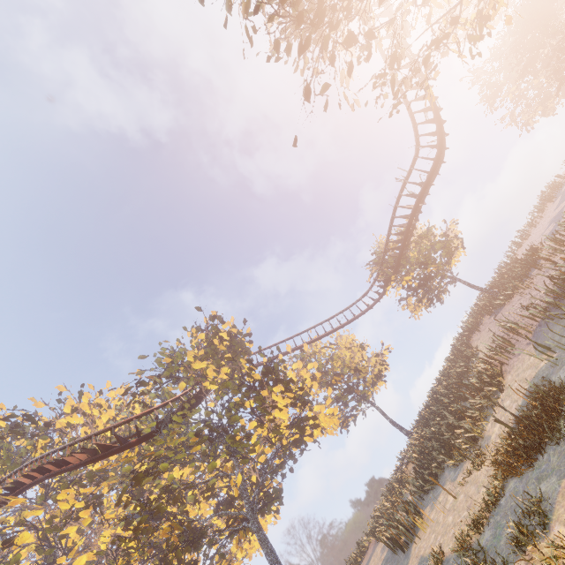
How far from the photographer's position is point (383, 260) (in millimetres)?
26406

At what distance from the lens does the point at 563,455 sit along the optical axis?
634cm

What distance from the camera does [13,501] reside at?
58.7 ft

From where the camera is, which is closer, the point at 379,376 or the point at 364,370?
the point at 364,370

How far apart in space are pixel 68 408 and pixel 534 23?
59.3 m

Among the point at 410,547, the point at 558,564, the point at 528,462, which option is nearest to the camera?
the point at 558,564

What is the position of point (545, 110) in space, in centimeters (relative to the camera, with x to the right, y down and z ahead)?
(3565, -2331, 3834)

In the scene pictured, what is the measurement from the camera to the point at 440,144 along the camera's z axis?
61.0ft

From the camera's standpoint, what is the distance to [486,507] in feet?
26.5

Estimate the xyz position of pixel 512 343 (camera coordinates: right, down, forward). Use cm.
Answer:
(1205, 322, 1480)

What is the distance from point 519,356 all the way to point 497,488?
744cm

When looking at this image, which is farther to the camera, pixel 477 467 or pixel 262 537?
pixel 262 537

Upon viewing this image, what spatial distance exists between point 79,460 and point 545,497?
68.8 feet

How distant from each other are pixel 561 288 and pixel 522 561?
10686mm

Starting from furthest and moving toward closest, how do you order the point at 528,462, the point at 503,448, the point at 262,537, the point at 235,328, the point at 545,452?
1. the point at 235,328
2. the point at 262,537
3. the point at 503,448
4. the point at 528,462
5. the point at 545,452

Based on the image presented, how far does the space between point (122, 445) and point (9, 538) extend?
13.6 metres

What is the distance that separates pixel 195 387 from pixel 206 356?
2.68m

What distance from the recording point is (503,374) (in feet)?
46.5

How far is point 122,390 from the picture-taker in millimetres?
35344

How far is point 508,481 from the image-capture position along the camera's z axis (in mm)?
8070

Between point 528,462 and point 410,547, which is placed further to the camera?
point 410,547

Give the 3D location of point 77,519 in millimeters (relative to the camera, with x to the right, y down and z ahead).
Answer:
(-15474, 17869, 21297)

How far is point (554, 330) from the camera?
10625mm
